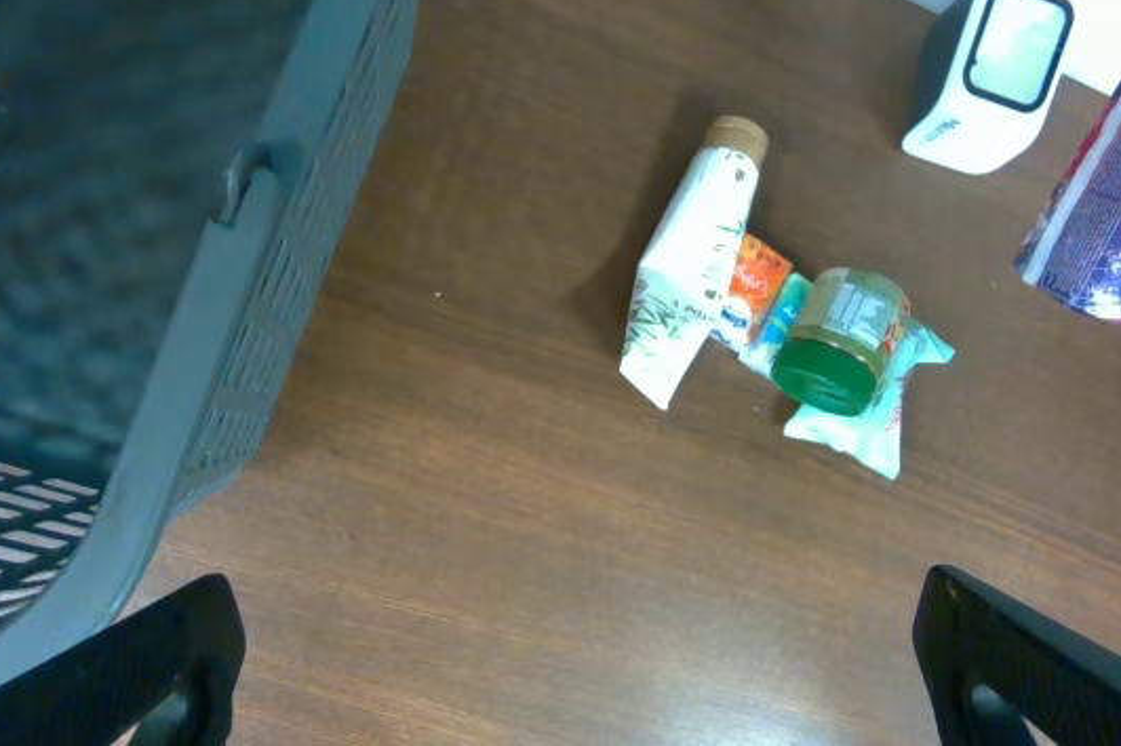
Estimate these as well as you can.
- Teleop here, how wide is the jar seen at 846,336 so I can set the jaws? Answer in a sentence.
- From the image, the width of the jar seen at 846,336 is estimated at 6.4 cm.
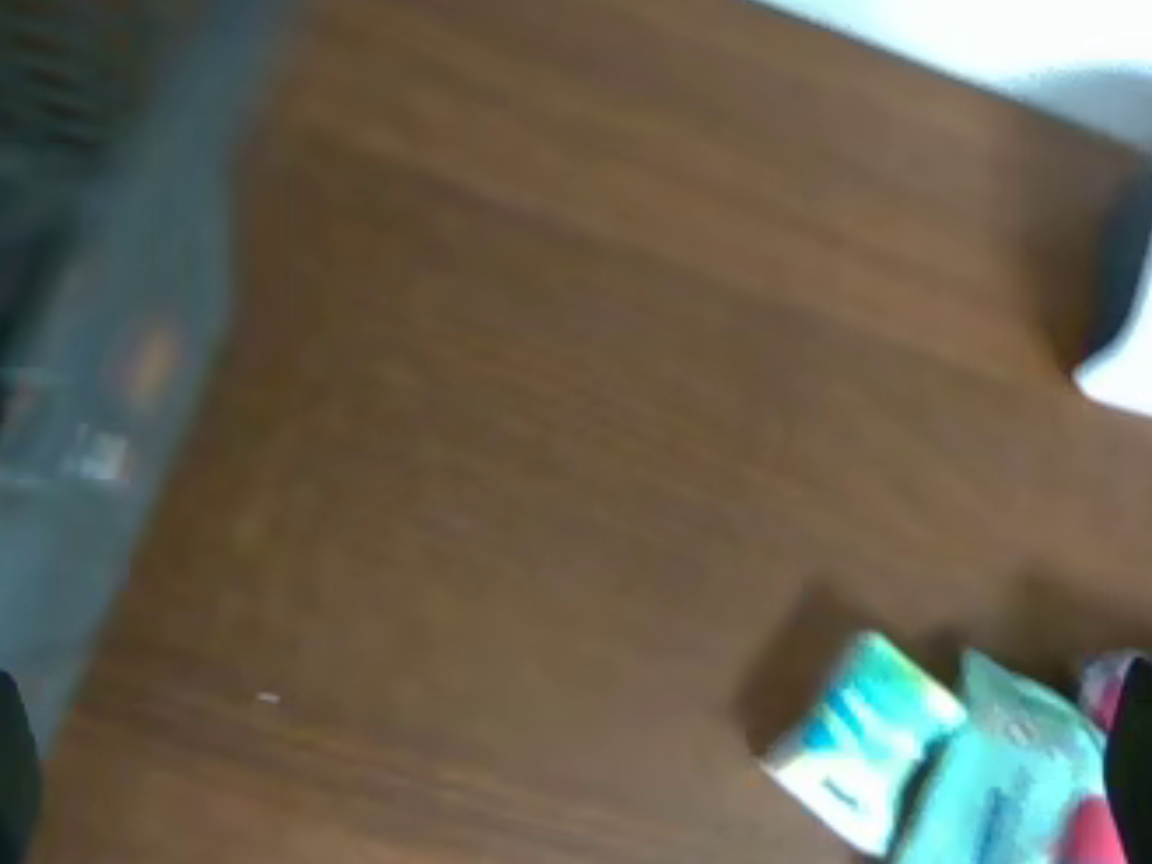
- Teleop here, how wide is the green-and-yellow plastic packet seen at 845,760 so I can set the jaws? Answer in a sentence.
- From the image, the width of the green-and-yellow plastic packet seen at 845,760 is estimated at 4.7 cm.
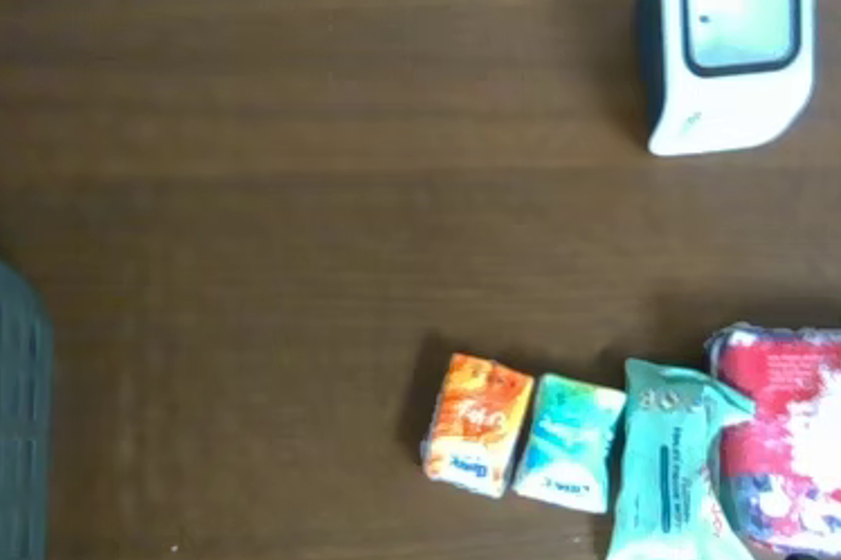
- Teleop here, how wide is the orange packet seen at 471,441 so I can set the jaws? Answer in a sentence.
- From the image, the width of the orange packet seen at 471,441 is estimated at 5.0 cm.
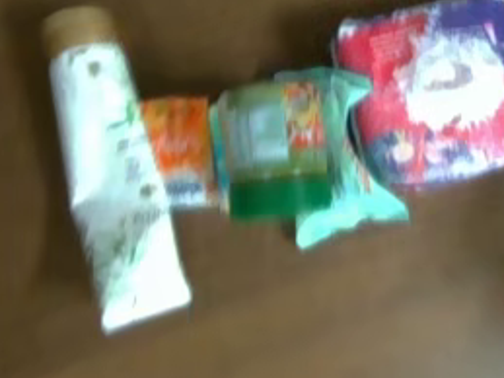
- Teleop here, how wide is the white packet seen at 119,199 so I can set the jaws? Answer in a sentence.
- From the image, the width of the white packet seen at 119,199 is estimated at 6.0 cm.
